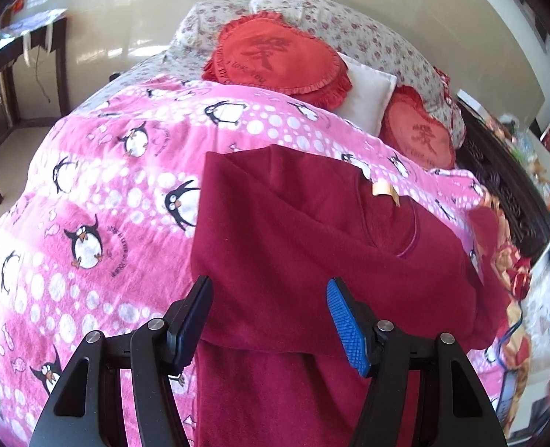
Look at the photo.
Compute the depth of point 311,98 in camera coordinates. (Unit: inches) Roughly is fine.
21 in
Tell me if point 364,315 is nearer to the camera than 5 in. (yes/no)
yes
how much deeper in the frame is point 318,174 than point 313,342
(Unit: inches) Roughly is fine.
2 in
